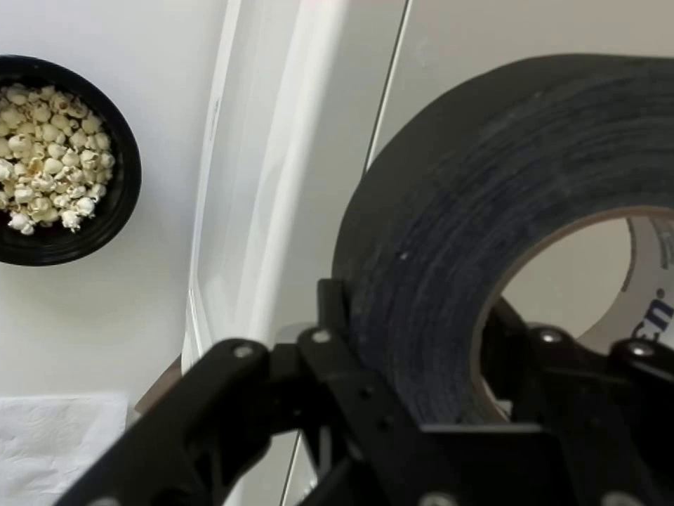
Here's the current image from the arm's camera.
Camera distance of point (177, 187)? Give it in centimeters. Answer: 53.6 centimeters or so.
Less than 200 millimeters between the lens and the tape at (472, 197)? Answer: Yes.
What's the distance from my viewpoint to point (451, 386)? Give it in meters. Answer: 0.146 meters from the camera.
